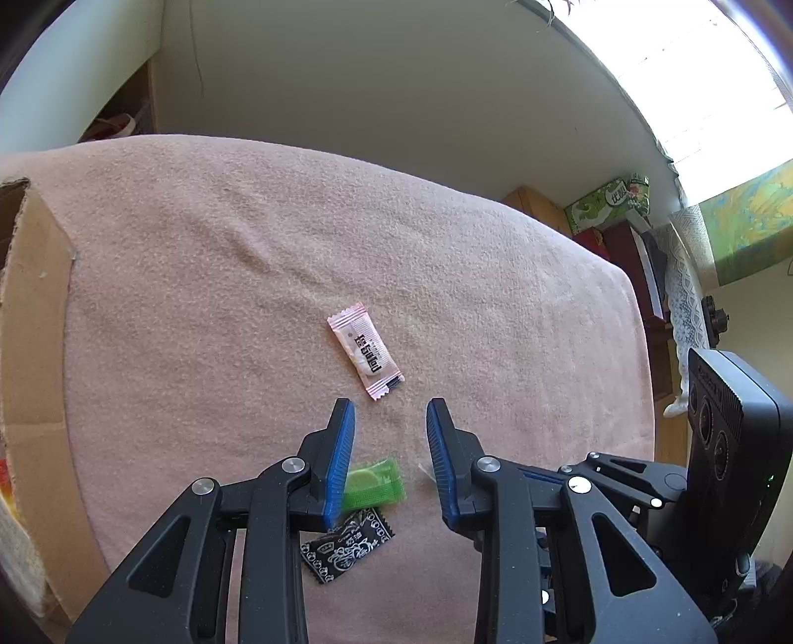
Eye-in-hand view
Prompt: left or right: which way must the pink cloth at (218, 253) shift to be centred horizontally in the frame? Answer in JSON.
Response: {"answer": "right"}

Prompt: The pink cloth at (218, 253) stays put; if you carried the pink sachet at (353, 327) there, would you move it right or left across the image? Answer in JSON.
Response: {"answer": "left"}

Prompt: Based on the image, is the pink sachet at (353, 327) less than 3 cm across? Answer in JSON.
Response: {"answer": true}

